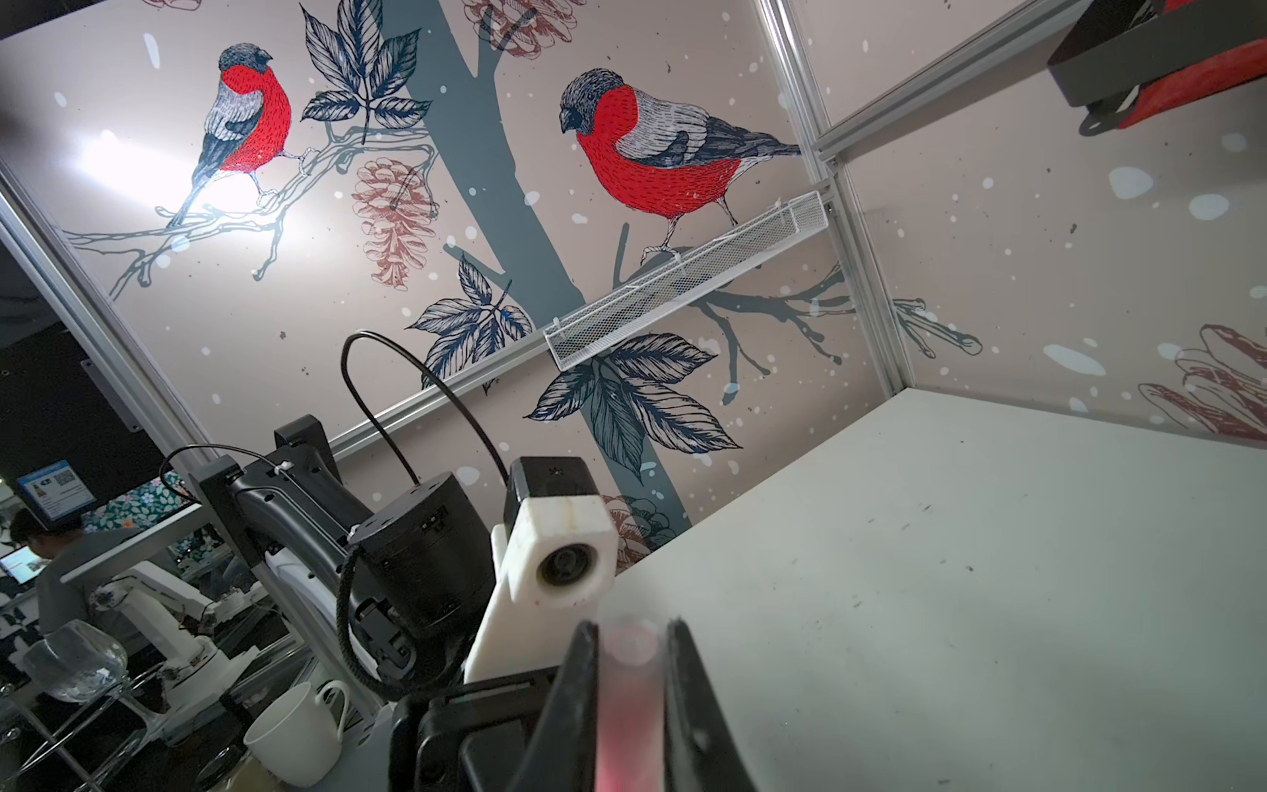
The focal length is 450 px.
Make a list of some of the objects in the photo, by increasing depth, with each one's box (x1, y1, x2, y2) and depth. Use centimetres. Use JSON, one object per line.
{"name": "white mug", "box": [243, 680, 351, 787], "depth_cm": 58.4}
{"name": "white mesh shelf", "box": [544, 191, 828, 370], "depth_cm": 65.5}

